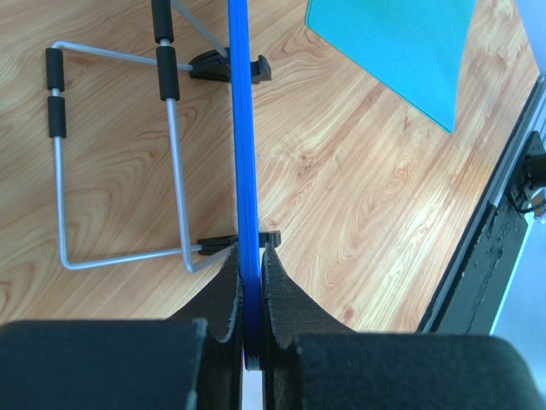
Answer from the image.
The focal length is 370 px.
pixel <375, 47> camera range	46.5cm.
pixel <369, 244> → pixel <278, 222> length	13.7cm.
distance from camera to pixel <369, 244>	43.6cm.
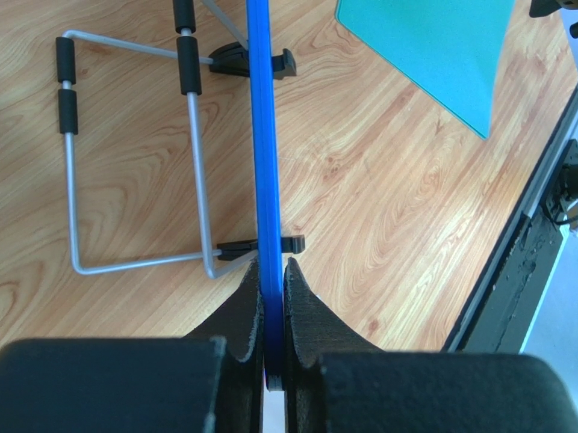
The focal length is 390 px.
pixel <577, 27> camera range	25.8cm.
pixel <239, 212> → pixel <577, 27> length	26.4cm.
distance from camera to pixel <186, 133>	29.2cm.
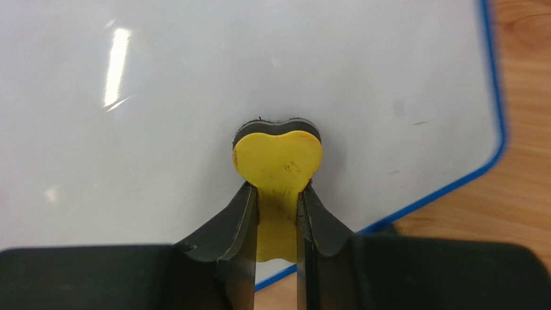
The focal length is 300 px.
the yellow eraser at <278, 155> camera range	12.6cm.
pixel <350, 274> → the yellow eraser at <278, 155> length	8.5cm.
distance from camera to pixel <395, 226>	18.9cm.
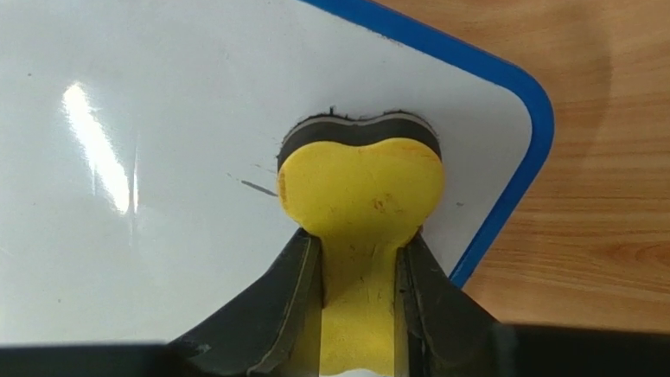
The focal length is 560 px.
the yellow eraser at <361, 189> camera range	12.6cm.
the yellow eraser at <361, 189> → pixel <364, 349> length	4.5cm.
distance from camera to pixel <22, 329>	17.1cm.
